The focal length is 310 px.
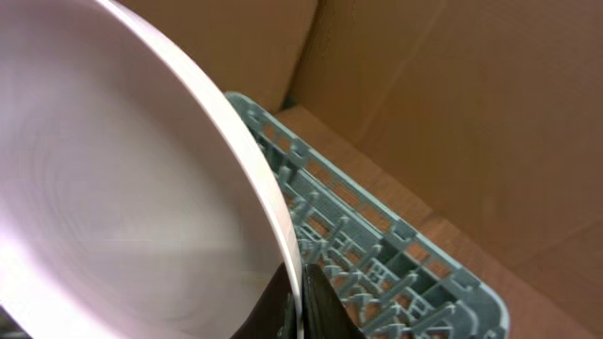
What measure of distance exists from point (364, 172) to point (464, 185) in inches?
7.03

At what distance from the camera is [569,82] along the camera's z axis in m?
0.399

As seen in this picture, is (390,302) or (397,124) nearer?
(390,302)

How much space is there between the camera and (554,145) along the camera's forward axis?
0.434 meters

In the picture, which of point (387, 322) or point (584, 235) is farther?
point (584, 235)

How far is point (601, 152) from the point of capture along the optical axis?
40.7 cm

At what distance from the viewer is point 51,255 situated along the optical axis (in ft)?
0.516

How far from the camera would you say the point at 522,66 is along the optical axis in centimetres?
42.3

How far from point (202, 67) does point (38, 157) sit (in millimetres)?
328

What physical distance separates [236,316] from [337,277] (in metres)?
0.300

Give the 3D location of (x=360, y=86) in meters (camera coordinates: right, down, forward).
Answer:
(0.118, -0.157, 0.585)

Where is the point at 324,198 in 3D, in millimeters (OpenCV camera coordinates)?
(38, 45, 453)

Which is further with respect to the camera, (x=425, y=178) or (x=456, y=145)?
(x=425, y=178)

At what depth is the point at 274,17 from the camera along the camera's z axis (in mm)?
489

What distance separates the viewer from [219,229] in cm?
12.1

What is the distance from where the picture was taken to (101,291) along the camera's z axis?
159mm

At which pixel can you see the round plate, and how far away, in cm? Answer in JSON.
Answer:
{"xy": [122, 207], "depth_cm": 13.9}

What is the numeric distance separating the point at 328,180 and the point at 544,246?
0.375 m
